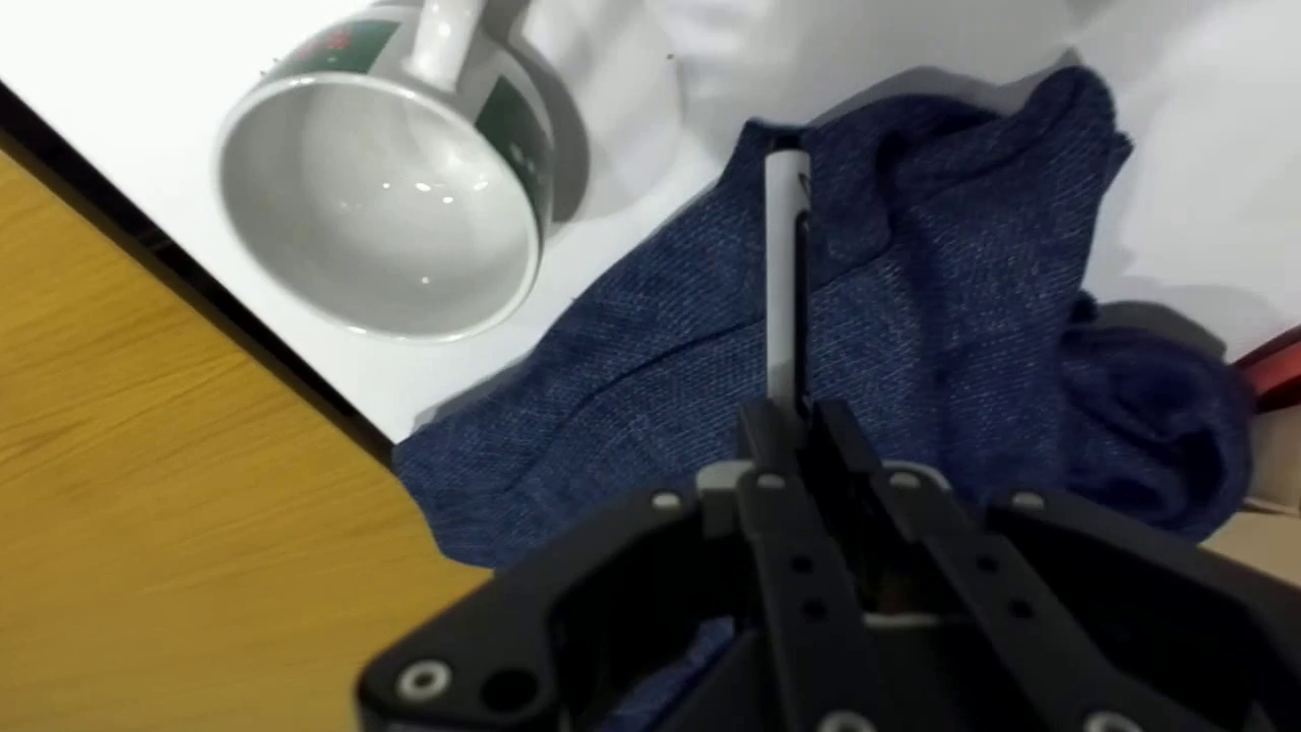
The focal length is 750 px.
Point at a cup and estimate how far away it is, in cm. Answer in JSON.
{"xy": [386, 148], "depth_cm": 33.4}
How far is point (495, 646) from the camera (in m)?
0.089
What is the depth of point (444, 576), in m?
0.674
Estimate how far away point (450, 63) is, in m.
0.240
